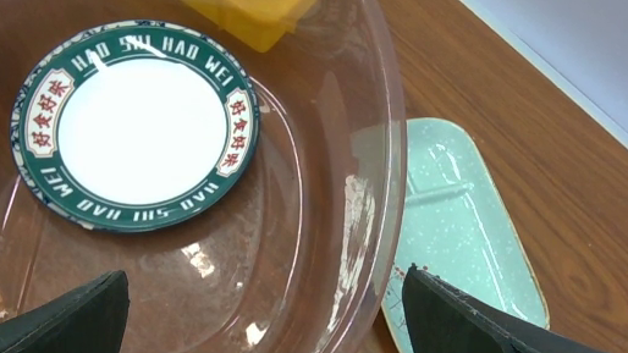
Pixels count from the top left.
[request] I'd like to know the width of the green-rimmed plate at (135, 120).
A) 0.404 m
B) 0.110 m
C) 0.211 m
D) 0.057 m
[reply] C)
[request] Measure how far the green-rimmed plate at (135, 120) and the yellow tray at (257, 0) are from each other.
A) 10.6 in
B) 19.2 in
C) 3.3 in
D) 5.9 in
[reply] D)
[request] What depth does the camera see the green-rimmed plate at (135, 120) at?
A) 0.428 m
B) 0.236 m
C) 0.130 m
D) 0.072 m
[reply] A)
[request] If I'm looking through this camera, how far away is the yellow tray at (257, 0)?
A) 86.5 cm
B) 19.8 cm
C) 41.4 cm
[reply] C)
